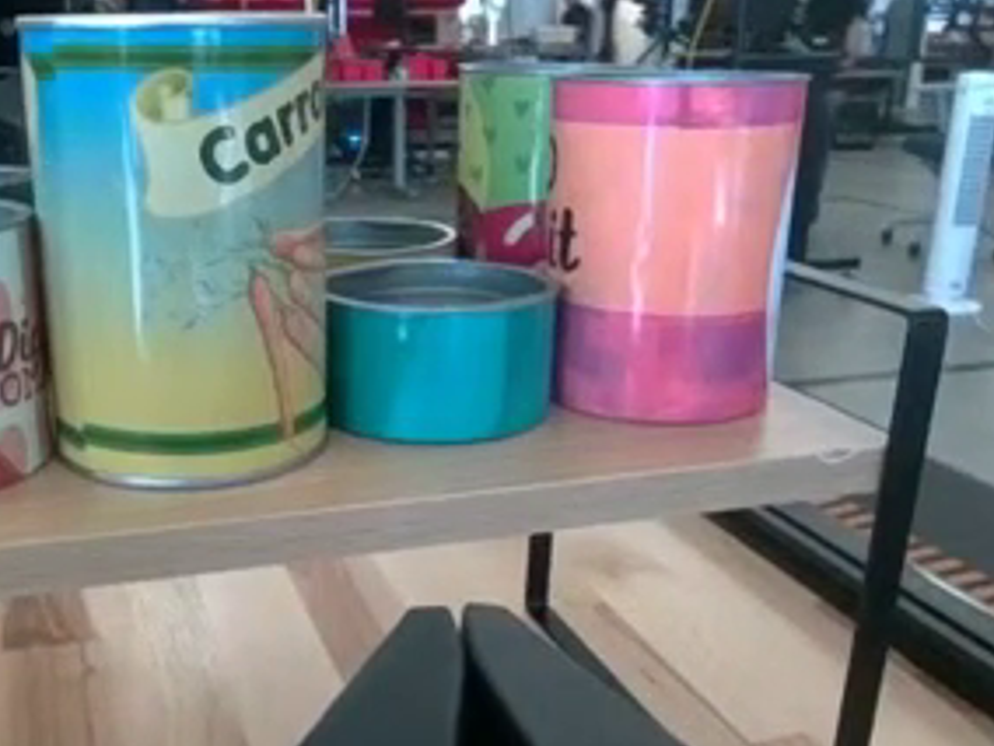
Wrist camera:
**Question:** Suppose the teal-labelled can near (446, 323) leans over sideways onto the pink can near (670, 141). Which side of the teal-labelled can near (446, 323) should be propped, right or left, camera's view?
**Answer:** right

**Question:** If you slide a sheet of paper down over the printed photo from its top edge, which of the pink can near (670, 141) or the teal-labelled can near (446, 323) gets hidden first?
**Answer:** the pink can

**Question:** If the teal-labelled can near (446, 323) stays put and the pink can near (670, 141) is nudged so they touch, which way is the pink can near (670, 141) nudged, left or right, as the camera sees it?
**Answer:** left

